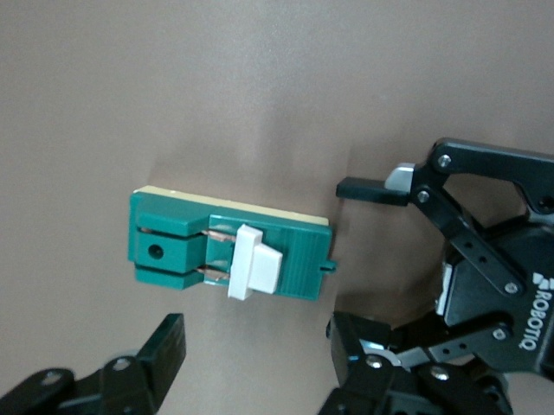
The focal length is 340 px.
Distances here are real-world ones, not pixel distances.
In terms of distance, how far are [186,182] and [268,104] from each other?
70mm

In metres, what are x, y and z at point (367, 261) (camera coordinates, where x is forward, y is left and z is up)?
(0.209, -0.055, -0.033)

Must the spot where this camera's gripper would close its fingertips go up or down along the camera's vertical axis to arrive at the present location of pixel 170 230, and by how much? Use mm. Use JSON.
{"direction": "up", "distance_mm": 49}

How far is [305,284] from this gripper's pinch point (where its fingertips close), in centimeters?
4.0

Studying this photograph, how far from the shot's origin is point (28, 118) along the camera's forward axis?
211 millimetres

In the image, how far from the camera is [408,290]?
21.0cm

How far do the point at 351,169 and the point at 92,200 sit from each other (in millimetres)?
169

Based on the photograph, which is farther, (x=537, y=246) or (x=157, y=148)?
(x=157, y=148)

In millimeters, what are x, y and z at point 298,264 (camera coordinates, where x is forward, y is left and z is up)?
(185, -11, -30)

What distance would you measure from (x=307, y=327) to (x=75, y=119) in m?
0.201

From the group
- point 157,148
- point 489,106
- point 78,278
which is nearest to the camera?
point 489,106

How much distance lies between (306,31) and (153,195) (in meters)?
0.125

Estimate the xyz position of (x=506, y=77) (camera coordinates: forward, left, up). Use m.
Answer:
(0.174, -0.119, 0.069)

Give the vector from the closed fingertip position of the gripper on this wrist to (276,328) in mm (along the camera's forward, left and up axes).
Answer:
(66, -9, -22)

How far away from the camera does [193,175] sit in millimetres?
208

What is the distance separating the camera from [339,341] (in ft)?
0.429

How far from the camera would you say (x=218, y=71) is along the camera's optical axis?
19.0cm

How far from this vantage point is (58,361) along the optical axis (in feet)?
0.859

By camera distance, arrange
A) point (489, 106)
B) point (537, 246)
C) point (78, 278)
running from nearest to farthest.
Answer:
1. point (537, 246)
2. point (489, 106)
3. point (78, 278)

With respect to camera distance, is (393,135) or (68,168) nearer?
(393,135)

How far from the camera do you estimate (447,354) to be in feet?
0.578

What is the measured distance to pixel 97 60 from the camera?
19.7 cm

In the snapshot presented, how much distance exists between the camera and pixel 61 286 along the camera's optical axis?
24.2 cm

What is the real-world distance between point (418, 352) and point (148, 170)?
0.193m

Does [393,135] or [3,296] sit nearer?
[393,135]

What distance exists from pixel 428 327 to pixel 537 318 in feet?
0.174

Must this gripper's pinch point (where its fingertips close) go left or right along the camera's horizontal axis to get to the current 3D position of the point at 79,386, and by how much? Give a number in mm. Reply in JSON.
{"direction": "left", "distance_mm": 54}
